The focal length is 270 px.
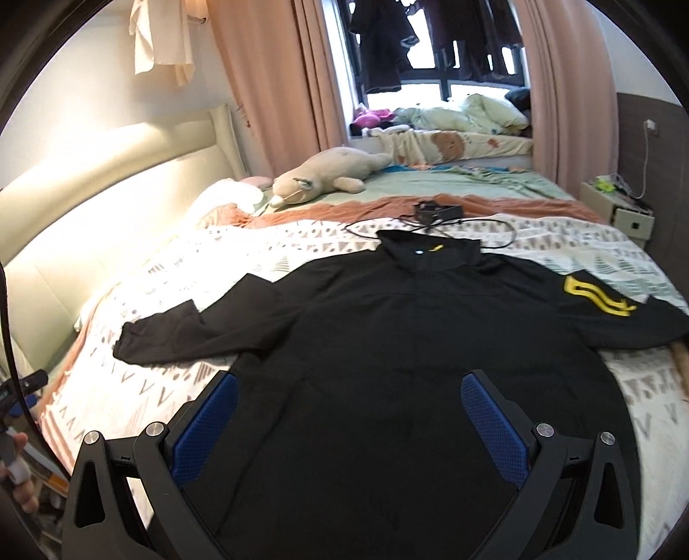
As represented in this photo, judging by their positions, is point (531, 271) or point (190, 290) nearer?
point (531, 271)

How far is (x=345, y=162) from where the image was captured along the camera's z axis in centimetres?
110.4

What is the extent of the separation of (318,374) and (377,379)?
0.08 m

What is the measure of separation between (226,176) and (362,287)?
138.8 cm

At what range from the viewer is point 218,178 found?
4.342 feet

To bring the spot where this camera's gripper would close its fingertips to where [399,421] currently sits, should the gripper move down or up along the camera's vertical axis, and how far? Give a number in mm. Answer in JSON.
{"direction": "down", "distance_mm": 96}

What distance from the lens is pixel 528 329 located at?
317mm

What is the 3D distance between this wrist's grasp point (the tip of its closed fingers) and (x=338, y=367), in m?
0.22

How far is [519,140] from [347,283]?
4.888ft

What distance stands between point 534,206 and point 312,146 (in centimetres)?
118.8

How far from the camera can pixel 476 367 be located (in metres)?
0.29

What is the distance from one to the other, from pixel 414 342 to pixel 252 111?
159.3cm

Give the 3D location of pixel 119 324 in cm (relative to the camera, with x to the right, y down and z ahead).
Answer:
(-57.0, 7.1, 48.4)

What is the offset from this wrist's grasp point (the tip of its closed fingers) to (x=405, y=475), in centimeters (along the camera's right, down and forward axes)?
(5.5, 13.2, 7.6)

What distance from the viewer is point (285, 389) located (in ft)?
1.04

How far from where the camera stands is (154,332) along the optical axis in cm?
47.0

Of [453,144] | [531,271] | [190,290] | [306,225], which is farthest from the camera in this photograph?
[453,144]

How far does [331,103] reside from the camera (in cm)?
116.5

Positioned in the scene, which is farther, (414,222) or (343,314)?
(414,222)

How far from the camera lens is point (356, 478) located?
0.21m

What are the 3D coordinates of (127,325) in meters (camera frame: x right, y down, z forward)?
(-0.545, 0.073, 0.492)

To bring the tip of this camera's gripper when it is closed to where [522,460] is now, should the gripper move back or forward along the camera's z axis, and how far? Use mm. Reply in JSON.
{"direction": "back", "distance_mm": 75}

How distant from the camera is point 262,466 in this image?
23.0 centimetres

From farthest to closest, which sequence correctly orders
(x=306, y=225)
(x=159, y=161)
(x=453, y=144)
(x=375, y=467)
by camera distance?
(x=453, y=144) → (x=159, y=161) → (x=306, y=225) → (x=375, y=467)

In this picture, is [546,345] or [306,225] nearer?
[546,345]

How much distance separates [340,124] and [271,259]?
107.4cm

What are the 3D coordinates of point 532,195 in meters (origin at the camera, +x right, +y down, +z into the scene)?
(0.723, -0.391, 0.790)
